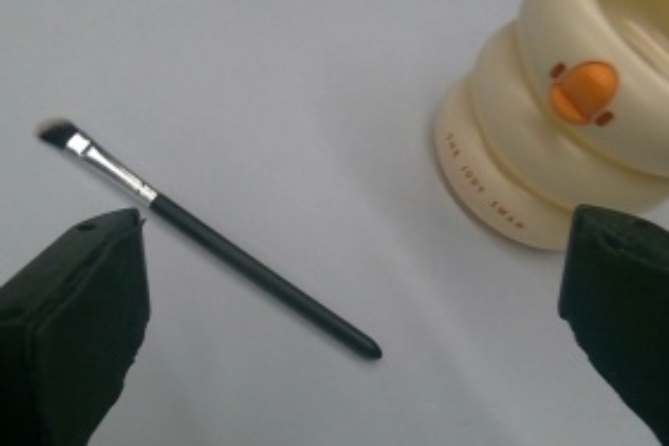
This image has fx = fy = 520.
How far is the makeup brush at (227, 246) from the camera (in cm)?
20.1
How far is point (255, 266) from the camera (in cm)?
19.5
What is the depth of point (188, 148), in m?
0.22
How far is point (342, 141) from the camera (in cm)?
24.6
